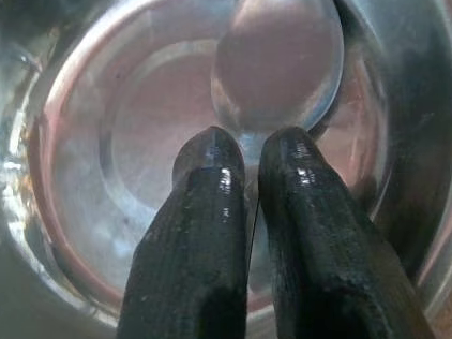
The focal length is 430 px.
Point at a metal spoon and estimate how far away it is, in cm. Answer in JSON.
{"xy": [277, 70], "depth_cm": 13.0}
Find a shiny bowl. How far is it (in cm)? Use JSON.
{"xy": [73, 89], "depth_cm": 16.5}
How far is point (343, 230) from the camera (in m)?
0.063
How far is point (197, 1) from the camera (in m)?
0.157
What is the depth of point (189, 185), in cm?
7.4
